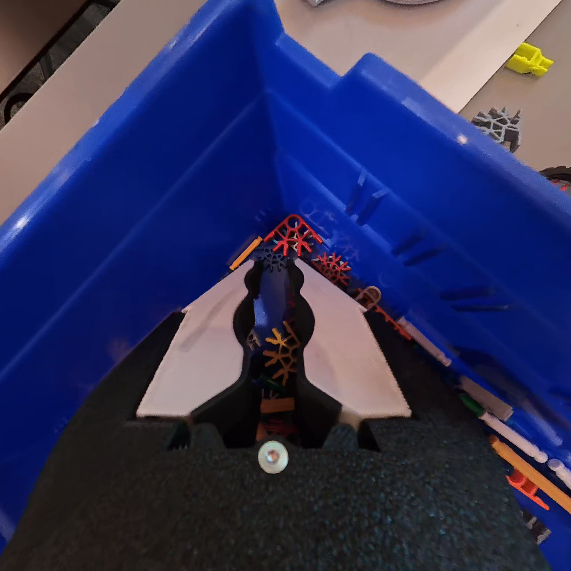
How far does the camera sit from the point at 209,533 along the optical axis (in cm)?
4.1

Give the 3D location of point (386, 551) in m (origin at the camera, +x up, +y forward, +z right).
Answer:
(-0.041, 0.040, 0.015)

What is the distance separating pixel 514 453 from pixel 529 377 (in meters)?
0.060

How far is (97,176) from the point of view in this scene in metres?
0.063

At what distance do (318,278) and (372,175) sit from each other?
0.049 m

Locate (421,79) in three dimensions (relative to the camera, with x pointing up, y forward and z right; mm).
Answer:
(117, 154, 77)

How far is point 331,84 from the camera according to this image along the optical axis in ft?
0.207

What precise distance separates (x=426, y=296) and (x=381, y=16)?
0.170m

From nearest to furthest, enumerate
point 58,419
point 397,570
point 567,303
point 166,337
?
point 397,570 < point 567,303 < point 166,337 < point 58,419

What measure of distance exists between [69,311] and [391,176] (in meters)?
0.108

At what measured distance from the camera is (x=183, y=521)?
0.042m

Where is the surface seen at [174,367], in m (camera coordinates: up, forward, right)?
(-0.023, 0.073, -0.032)

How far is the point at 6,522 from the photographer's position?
0.354 ft

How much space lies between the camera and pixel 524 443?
12.8 centimetres

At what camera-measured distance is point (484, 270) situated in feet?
0.235

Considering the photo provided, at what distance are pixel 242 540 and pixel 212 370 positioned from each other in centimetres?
3.8

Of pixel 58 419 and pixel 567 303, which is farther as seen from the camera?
pixel 58 419

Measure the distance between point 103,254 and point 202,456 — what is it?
2.61 inches

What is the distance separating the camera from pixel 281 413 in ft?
0.468

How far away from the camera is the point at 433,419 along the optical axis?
62 mm

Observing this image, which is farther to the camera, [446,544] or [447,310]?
[447,310]

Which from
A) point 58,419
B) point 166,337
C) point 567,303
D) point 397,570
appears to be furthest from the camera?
point 58,419

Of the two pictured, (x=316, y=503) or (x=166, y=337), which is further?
(x=166, y=337)
